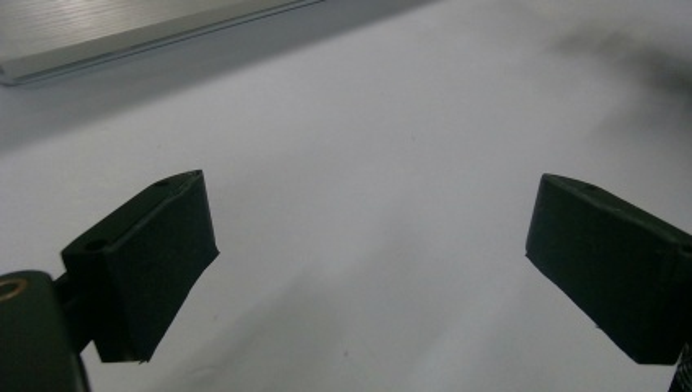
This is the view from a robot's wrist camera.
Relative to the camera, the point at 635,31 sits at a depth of 13.4 in.
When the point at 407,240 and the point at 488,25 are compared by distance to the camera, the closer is the point at 407,240.
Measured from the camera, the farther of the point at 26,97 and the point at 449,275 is the point at 26,97.
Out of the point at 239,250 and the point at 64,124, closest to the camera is the point at 239,250.
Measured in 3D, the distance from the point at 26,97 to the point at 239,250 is 5.5 in.
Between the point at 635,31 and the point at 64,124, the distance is 18.4 in.
